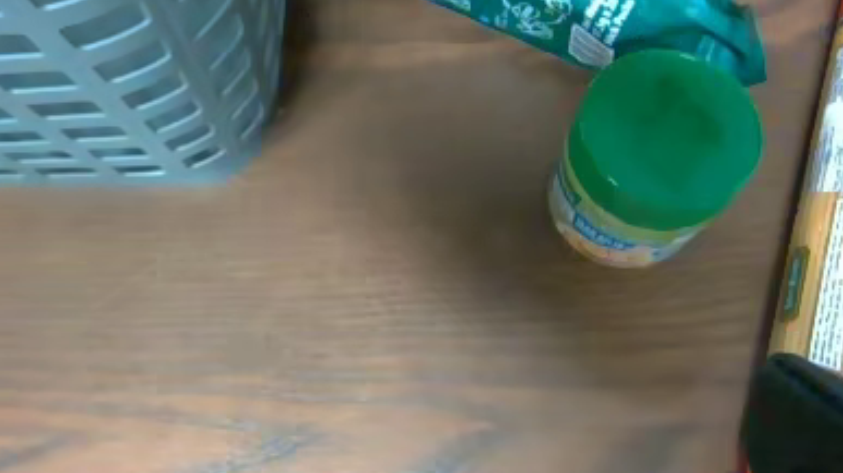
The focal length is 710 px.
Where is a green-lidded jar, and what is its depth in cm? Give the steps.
Pixel: (663, 147)
Endpoints: (575, 122), (731, 200)
Apparent span = sqrt((731 - 575)**2 + (200 - 122)**2) = 174 px
True span ~ 6.0 cm
Depth = focal length * true span / apparent span = 710 * 6.0 / 174 = 24.5 cm
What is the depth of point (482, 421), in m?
0.300
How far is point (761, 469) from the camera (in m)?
0.093
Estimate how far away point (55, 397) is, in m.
0.321
